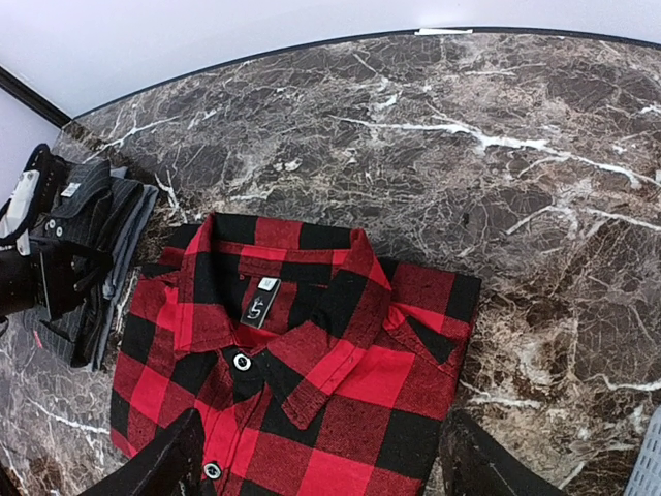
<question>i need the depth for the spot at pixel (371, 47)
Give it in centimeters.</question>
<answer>34 centimeters.</answer>
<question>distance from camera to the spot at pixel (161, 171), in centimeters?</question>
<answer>Roughly 39 centimeters.</answer>
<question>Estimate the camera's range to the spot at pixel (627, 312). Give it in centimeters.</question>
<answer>It's 18 centimeters away.</answer>
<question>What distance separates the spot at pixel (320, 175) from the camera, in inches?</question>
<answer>12 inches.</answer>
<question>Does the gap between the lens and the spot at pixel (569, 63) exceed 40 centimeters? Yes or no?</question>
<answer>no</answer>
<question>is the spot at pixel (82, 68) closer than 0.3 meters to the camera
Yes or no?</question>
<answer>no</answer>
